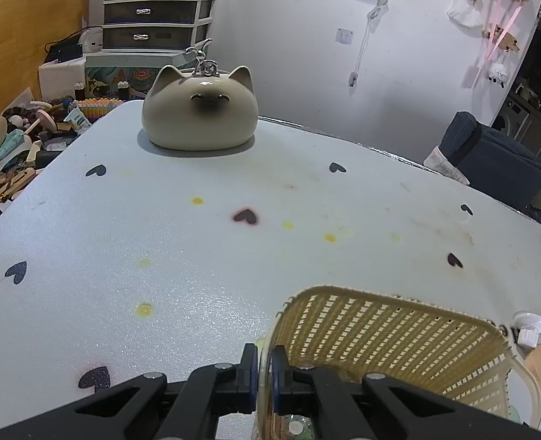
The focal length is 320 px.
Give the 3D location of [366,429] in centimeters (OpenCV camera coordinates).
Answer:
(2.2, 4.5, 5.7)

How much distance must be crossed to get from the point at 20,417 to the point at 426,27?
1390 millimetres

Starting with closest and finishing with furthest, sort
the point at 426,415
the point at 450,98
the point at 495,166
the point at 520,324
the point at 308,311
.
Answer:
the point at 426,415, the point at 308,311, the point at 520,324, the point at 495,166, the point at 450,98

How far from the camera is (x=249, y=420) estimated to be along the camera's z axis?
212mm

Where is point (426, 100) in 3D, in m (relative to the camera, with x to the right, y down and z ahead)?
(0.603, -0.493, 1.101)

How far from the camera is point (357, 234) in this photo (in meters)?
0.401

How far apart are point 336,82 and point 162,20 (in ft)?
2.165

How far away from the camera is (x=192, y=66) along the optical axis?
100.9 centimetres

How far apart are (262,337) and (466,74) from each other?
4.124 feet

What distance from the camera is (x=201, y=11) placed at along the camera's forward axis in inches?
35.22

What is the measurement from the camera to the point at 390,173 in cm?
54.5

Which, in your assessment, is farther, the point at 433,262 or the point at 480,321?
the point at 433,262

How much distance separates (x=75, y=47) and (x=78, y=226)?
0.995 m

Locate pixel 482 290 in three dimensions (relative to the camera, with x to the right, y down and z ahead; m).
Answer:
(0.300, 0.086, 0.376)

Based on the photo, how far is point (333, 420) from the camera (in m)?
0.061

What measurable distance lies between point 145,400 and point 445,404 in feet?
0.253

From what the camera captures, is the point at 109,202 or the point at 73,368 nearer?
the point at 73,368

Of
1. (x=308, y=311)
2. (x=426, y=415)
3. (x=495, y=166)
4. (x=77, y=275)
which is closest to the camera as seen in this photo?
(x=426, y=415)

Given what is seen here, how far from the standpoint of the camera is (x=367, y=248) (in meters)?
0.385

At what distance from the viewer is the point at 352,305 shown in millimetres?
194

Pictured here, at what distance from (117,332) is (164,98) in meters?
0.323

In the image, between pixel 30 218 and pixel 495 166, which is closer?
pixel 30 218

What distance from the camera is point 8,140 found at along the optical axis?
689mm
